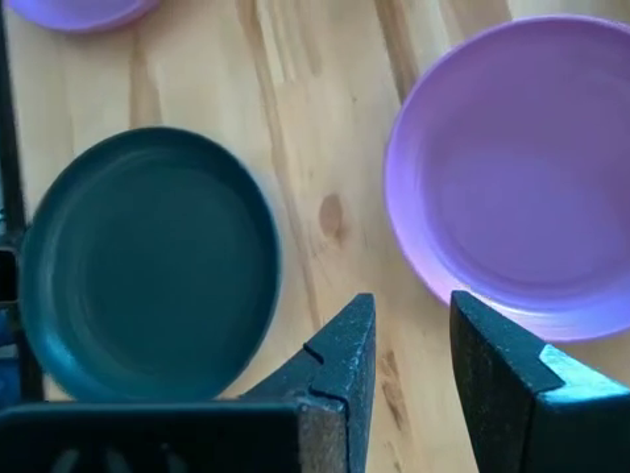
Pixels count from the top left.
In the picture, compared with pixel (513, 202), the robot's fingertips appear lower.
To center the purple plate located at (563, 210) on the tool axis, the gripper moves 110 mm right and 23 mm down.
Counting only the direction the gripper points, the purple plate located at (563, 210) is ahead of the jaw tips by 165 mm.
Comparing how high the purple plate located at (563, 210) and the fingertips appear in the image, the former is higher.
